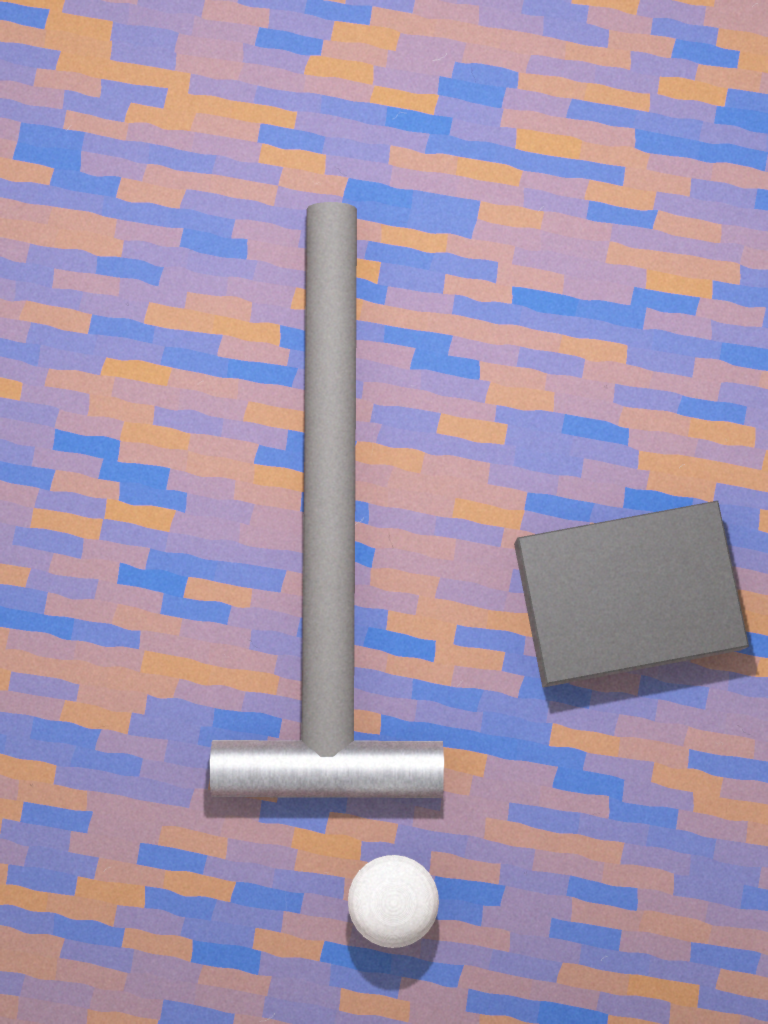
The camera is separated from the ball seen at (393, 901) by 96.8 cm.
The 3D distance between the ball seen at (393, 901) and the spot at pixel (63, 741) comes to 18.1 cm.
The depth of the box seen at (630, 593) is 100.4 cm.
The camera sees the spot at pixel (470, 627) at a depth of 102.9 cm.
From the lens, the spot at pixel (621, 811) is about 101.6 cm away.
